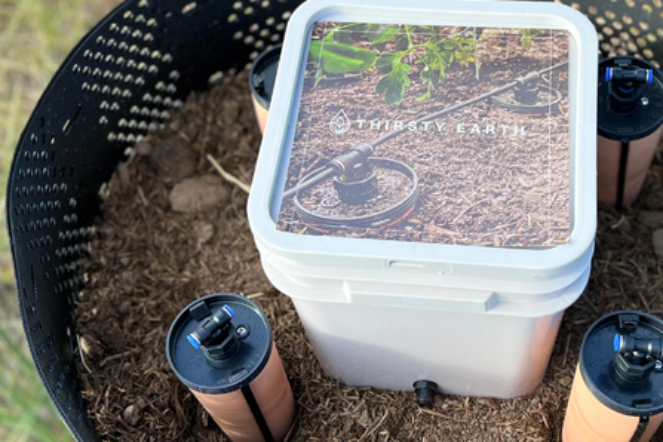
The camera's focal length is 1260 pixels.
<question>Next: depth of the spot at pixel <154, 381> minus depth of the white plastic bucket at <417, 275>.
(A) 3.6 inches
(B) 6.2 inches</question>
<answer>(B) 6.2 inches</answer>
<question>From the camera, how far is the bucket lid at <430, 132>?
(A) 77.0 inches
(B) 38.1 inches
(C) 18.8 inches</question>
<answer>(B) 38.1 inches</answer>
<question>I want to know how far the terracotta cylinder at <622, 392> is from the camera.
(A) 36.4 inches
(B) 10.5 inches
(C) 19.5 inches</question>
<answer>(A) 36.4 inches</answer>
